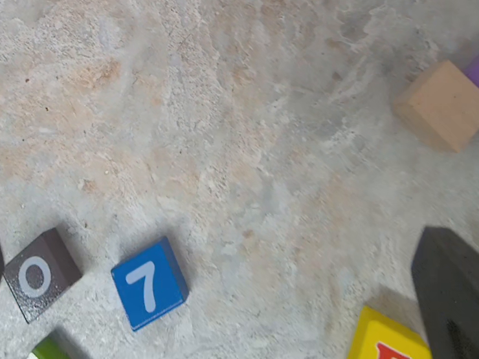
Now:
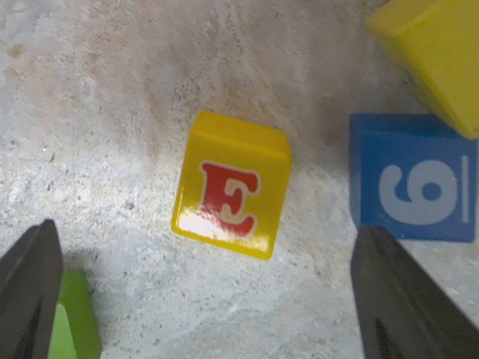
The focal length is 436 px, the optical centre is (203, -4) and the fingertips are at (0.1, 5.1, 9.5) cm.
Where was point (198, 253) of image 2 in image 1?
out of view
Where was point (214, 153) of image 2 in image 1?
[384, 338]
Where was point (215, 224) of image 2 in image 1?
out of view
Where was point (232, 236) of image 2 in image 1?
out of view
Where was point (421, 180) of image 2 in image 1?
out of view
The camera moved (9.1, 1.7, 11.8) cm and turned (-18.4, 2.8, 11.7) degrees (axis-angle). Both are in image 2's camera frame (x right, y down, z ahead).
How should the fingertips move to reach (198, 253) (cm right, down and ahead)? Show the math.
Same point in image 1: out of view, so can't triangulate
Depth by eye: about 14.2 cm
Right of the camera: about -0.1 cm
Down from the camera: about 7.8 cm
Offset = (right, down, depth) - fingertips = (-0.1, 7.8, 14.2) - (0.1, 5.1, 9.5) = (-0.2, 2.7, 4.7) cm
Between the fingers? no
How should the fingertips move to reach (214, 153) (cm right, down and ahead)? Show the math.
Same point in image 1: (384, 338)
Lens distortion: small
Without the rotation = (384, 338) rotated by (18.4, -2.8, -11.7) degrees = (375, 117)
Shift in x = 375 - 214 = 161 px
Pixels from centre = 375 - 203 = 172 px
Depth = (focal length * move right - pixels from centre * move ahead) / shift = (436 * 9.1 - 172 * 11.8) / 161 = (3967.6 - 2029.6) / 161 = 1938 / 161 = 12.0 cm
Right of the camera: about 0.3 cm
Down from the camera: about 4.0 cm
Offset = (right, down, depth) - fingertips = (0.3, 4.0, 12.0) - (0.1, 5.1, 9.5) = (0.2, -1.1, 2.5) cm
Between the fingers? no
